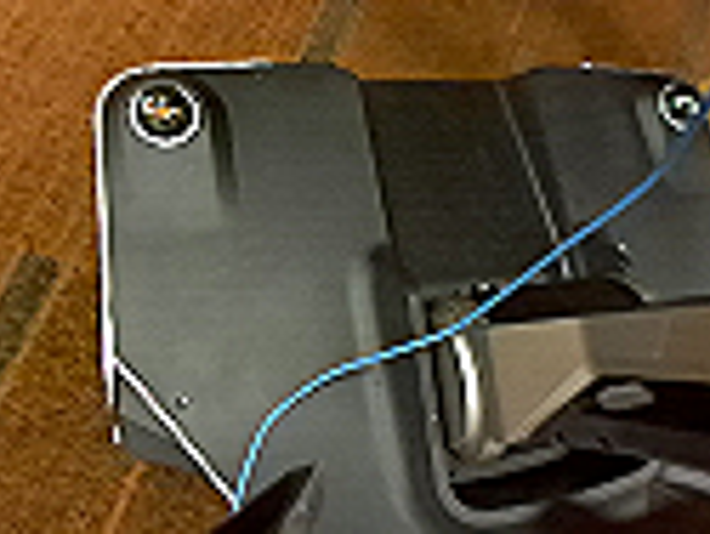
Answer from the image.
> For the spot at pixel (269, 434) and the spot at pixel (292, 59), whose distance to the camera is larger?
The spot at pixel (292, 59)
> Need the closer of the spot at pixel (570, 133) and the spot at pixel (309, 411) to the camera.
The spot at pixel (309, 411)
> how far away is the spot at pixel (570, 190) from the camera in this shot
About 19.9 inches
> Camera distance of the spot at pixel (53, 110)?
About 27.6 inches
